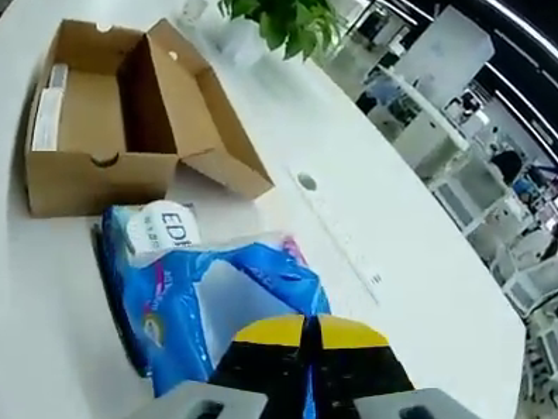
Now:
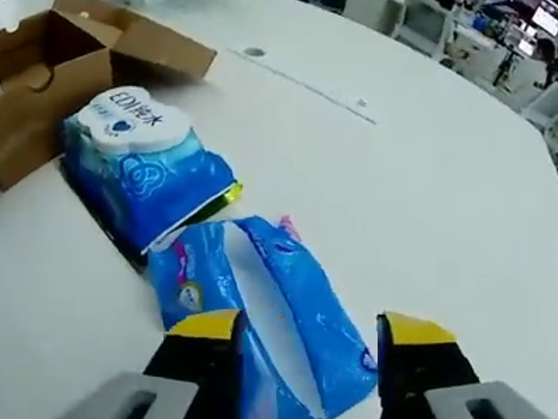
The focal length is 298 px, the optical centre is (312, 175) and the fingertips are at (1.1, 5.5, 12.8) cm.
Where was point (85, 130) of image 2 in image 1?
[129, 243]
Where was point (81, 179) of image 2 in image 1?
[109, 271]
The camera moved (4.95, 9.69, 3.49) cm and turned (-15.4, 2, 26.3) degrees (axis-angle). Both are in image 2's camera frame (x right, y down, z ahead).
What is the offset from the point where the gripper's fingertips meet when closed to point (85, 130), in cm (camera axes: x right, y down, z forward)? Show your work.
Same point in image 1: (129, 243)
Lens distortion: too large to triangulate
Estimated depth ≈ 17.4 cm
Right of the camera ≈ -17.0 cm
Down from the camera ≈ -3.4 cm
From the fingertips = (right, down, depth) − fingertips = (-17.0, -3.4, 17.4) − (1.1, 5.5, 12.8) = (-18.1, -8.9, 4.6) cm
Is that point where the fingertips would close? no
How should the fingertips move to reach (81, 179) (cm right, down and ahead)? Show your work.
Same point in image 1: (109, 271)
Lens distortion: too large to triangulate
Estimated depth ≈ 19.3 cm
Right of the camera ≈ -19.2 cm
Down from the camera ≈ 0.4 cm
From the fingertips = (right, down, depth) − fingertips = (-19.2, 0.4, 19.3) − (1.1, 5.5, 12.8) = (-20.3, -5.1, 6.5) cm
Is that point where the fingertips would close? no
